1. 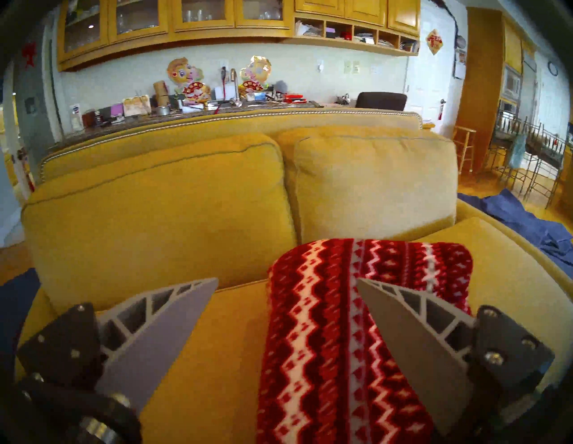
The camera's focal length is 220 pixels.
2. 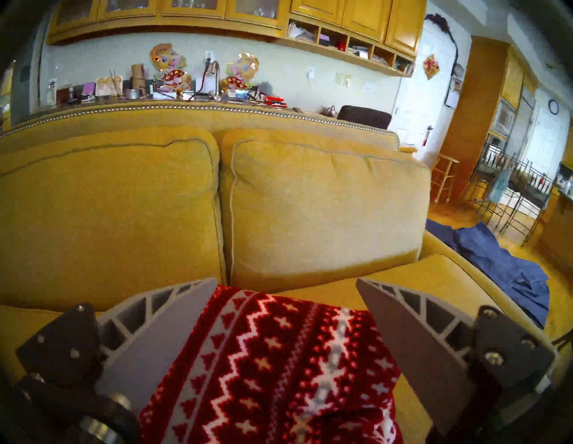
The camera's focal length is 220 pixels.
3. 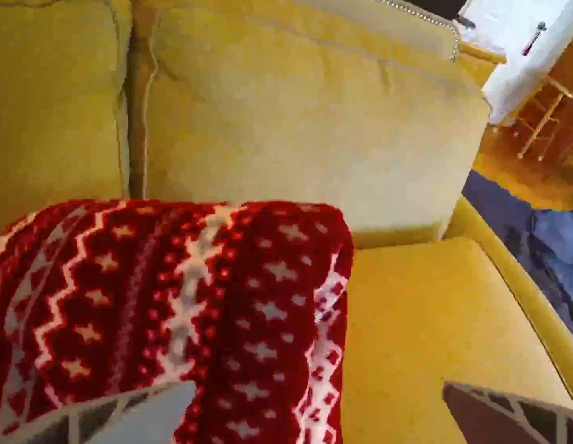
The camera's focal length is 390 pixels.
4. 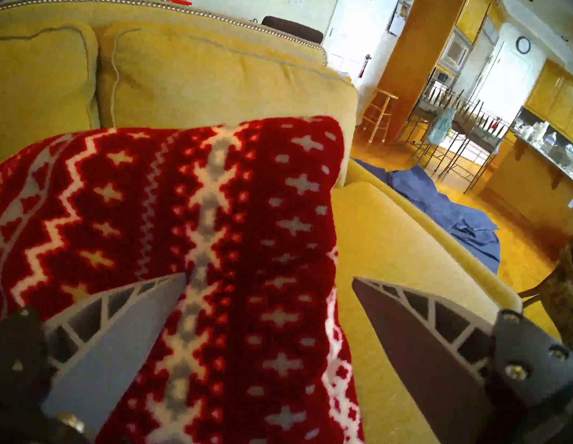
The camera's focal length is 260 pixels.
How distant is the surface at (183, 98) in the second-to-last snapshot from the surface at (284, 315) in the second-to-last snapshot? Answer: 16 inches
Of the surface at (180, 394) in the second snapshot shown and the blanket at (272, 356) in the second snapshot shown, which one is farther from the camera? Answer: the blanket at (272, 356) in the second snapshot shown
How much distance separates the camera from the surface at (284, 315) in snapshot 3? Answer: 6 inches
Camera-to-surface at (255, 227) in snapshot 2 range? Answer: 18 inches
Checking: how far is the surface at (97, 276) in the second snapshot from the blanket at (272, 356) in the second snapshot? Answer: 14 inches
